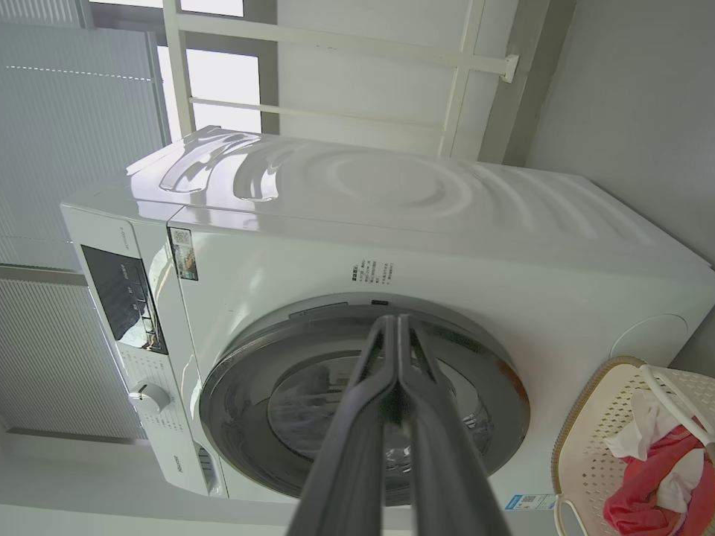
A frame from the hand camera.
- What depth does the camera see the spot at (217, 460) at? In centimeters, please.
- Roughly 60.9 cm.
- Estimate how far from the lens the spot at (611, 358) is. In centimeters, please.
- Roughly 44.4 cm.
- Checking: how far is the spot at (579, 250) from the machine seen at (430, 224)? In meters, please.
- Roughly 0.183 m.
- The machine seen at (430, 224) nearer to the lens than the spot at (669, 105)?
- Yes.
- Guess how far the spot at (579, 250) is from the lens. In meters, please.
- Roughly 0.426 m.
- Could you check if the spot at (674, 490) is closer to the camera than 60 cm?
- Yes.
